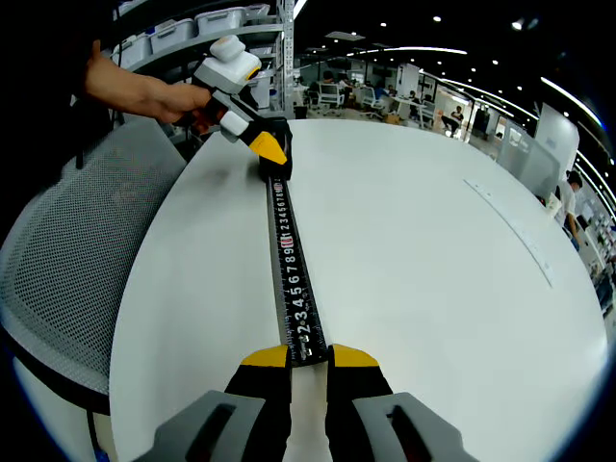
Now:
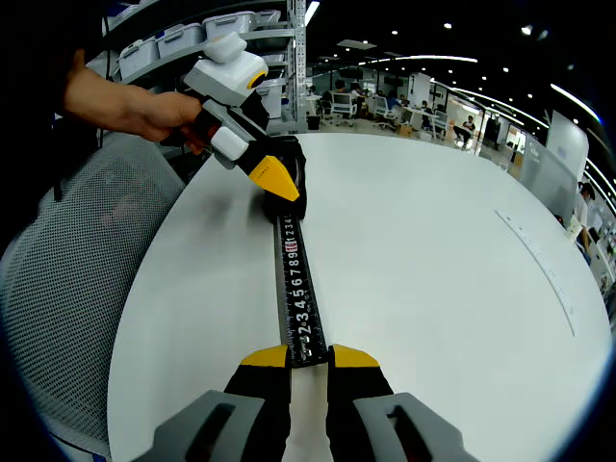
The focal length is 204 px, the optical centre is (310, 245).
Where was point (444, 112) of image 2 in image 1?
[432, 102]
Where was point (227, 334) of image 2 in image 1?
[231, 257]
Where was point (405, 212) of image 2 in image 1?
[375, 175]
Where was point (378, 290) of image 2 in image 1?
[350, 224]
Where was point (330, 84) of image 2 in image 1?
[318, 74]
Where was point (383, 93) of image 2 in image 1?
[371, 84]
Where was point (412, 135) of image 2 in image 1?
[399, 124]
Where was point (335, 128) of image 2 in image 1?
[322, 117]
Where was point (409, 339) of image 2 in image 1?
[376, 257]
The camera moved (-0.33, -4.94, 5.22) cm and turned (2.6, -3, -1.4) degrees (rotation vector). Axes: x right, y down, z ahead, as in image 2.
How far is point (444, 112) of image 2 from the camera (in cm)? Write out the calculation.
Same point in image 1: (432, 102)
Lens distortion: too large to triangulate
Depth ≈ 351.6 cm
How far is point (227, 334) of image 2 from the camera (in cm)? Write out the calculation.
Same point in image 1: (231, 257)
Lens distortion: too large to triangulate
Depth ≈ 13.6 cm
